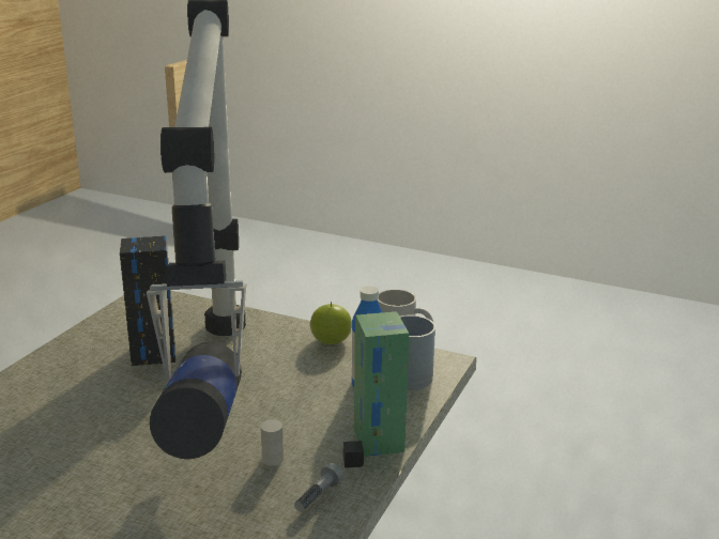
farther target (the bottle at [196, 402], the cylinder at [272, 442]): The cylinder.
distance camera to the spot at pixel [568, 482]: 2.50 meters.
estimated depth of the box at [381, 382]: 1.27 meters.
